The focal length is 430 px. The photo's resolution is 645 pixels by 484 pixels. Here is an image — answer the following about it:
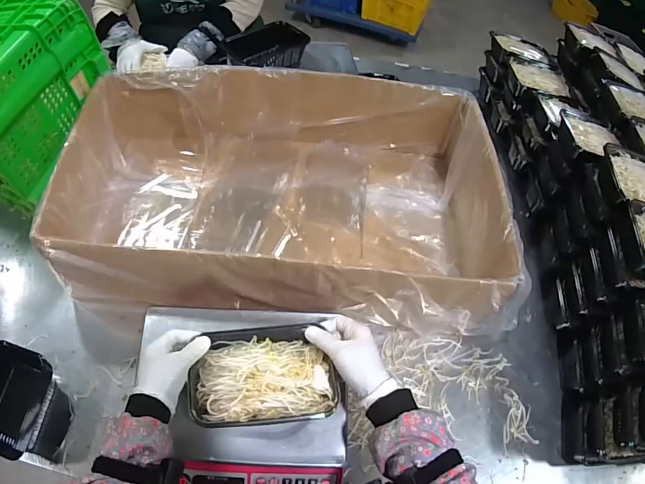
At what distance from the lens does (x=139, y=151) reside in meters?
0.867

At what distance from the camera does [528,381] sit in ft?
2.313

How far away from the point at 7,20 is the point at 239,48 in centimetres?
50.5

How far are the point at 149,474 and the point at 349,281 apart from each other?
0.348m

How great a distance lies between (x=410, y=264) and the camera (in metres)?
0.774

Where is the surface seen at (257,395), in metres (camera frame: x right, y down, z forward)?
(-0.074, 0.181, 0.480)

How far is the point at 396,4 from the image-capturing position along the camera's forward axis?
2.283 m

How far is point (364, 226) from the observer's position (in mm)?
817

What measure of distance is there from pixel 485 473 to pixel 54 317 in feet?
2.687

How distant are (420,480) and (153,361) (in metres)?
0.336

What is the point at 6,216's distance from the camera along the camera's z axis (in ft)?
2.475

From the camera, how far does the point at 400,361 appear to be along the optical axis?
0.692m

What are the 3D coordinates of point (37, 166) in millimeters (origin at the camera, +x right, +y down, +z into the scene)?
(-529, -163, 675)

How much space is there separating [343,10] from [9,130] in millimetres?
2397

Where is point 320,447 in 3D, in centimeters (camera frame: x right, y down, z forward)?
(0.7, 26.7, 51.8)

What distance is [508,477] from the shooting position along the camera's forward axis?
607 millimetres

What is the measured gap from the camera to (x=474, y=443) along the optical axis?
0.633 metres
